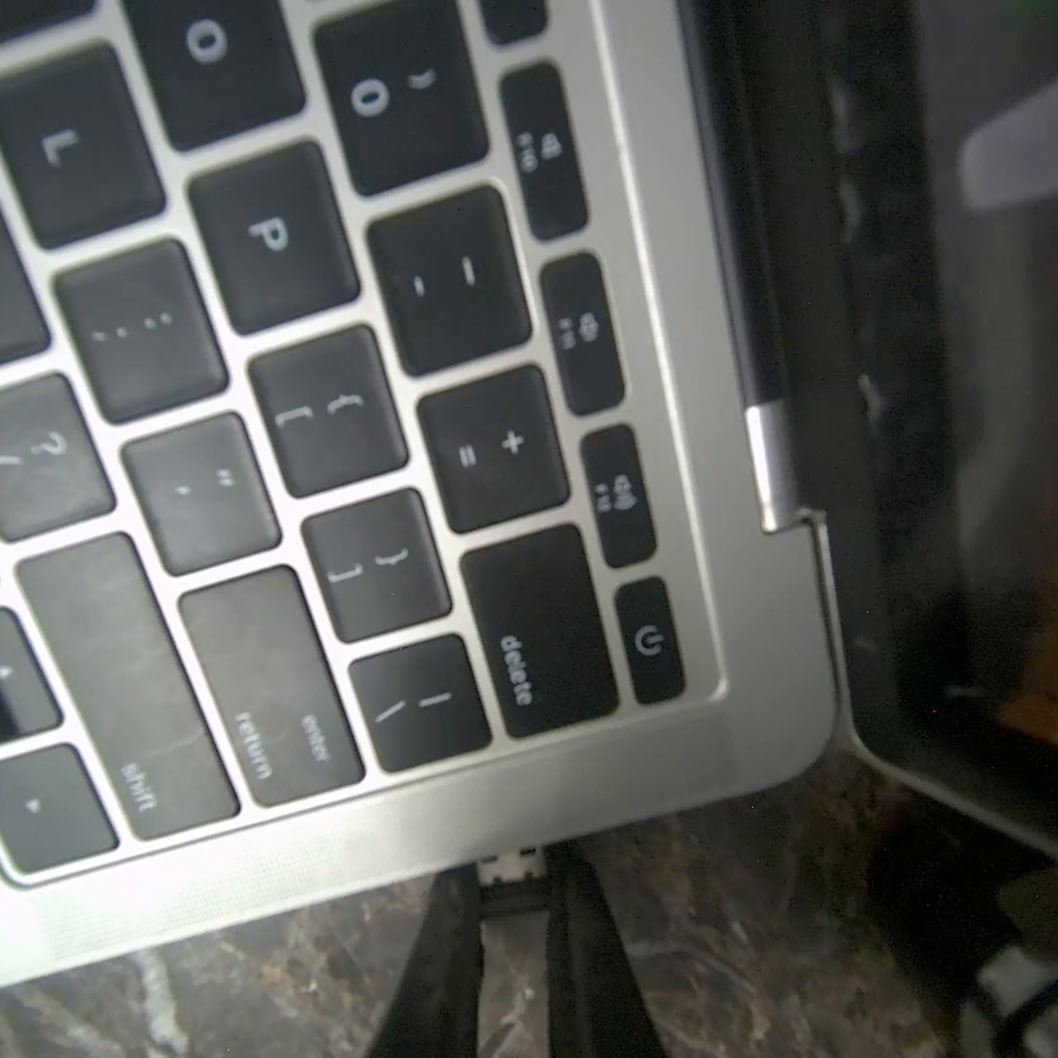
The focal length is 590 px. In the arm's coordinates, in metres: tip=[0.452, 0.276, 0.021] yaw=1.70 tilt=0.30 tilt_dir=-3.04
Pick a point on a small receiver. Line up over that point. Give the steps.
Small receiver: at (513, 860)
Where the gripper would land: (510, 882)
Offset right in the picture ≈ 0.001 m
Offset up in the picture ≈ 0.007 m
Picture right, in the arm's axes = (cos(yaw), sin(yaw)) = (cos(1.70), sin(1.70)) = (-0.129, 0.992)
Picture up, in the arm's axes = (-sin(yaw), cos(yaw)) = (-0.992, -0.129)
Move = offset right × picture right + offset up × picture up = 0.001 × (-0.129, 0.992) + 0.007 × (-0.992, -0.129) = (-0.007, 0.000) m
New position = tip + move = (0.452, 0.276) + (-0.007, 0.000) = (0.445, 0.276) m
Length of the move = √((-0.007)² + 0.000²) = 0.007 m
Lined up already (within 0.02 m)? 0.007 < 0.02, so yes
